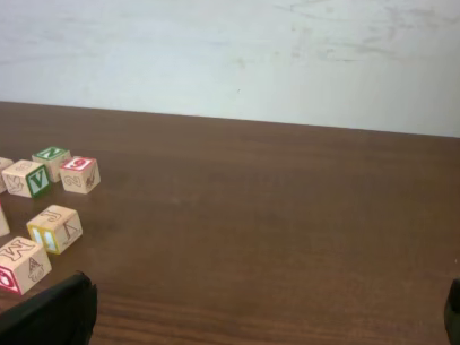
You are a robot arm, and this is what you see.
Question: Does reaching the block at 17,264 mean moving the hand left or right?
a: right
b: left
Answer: b: left

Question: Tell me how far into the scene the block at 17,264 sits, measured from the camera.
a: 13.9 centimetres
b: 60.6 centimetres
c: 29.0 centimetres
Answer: c: 29.0 centimetres

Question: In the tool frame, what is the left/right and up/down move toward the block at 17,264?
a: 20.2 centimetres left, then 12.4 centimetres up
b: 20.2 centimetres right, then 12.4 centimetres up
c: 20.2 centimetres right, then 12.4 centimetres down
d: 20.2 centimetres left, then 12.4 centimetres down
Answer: d: 20.2 centimetres left, then 12.4 centimetres down

